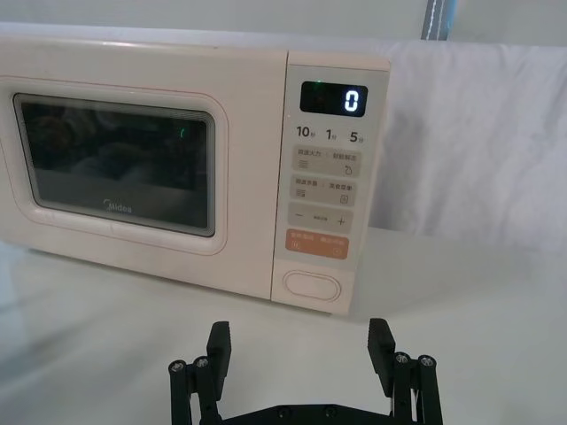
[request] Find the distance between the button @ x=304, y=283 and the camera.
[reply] Around 35.0 centimeters
